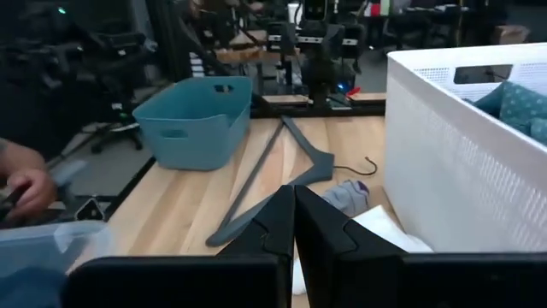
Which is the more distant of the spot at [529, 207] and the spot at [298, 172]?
the spot at [298, 172]
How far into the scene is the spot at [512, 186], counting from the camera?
0.177 m
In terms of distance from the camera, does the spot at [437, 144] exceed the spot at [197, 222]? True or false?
false
